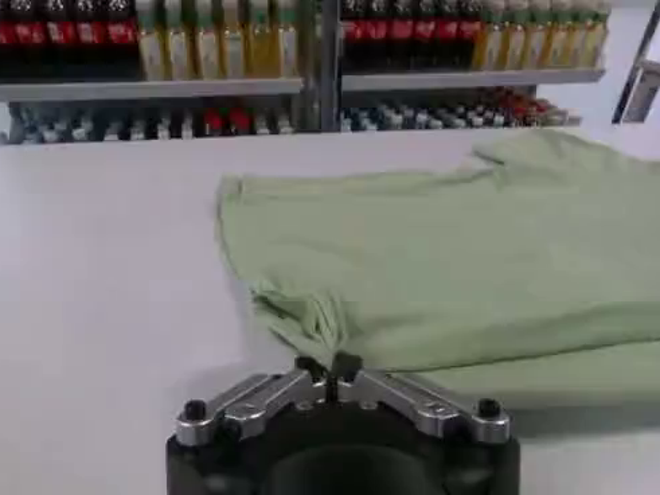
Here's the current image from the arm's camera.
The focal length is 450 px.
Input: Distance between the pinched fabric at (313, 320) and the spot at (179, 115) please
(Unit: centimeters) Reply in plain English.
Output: The straight-line distance between the pinched fabric at (313, 320) and the spot at (179, 115) is 129.1 cm.
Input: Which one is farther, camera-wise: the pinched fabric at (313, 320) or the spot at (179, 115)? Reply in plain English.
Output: As for the pinched fabric at (313, 320) and the spot at (179, 115), the farther away is the spot at (179, 115).
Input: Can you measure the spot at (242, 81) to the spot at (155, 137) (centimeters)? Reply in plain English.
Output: The distance separating the spot at (242, 81) and the spot at (155, 137) is roughly 30.5 cm.
